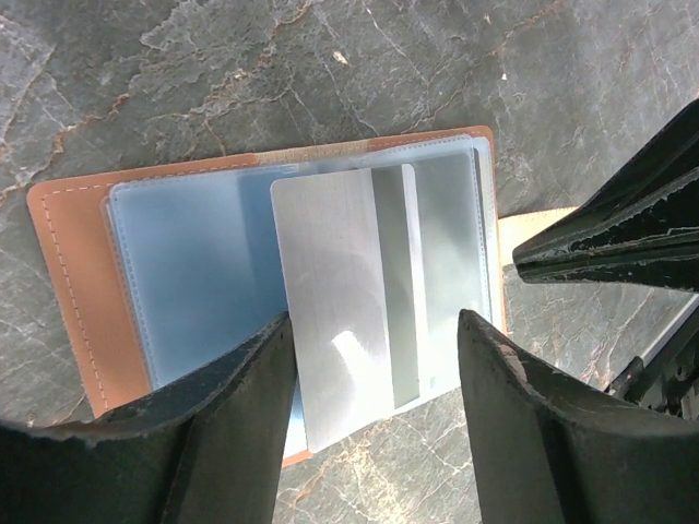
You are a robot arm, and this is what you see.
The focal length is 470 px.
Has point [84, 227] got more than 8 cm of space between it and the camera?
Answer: yes
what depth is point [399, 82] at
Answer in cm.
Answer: 17.2 cm
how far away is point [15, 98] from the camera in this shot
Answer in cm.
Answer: 12.0 cm
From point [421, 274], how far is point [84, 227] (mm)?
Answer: 105 mm
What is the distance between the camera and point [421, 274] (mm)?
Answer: 169 mm
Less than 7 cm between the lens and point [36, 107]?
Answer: no
